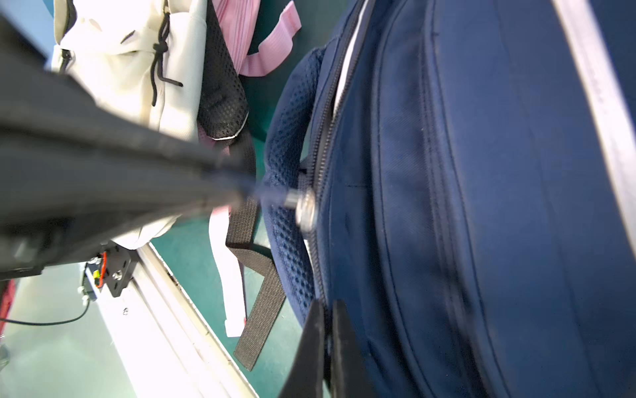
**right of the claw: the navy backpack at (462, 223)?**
Yes.

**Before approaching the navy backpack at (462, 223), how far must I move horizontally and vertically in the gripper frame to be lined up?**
5.7 cm to the right, then 3.8 cm up.

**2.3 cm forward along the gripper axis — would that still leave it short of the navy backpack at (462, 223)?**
No.

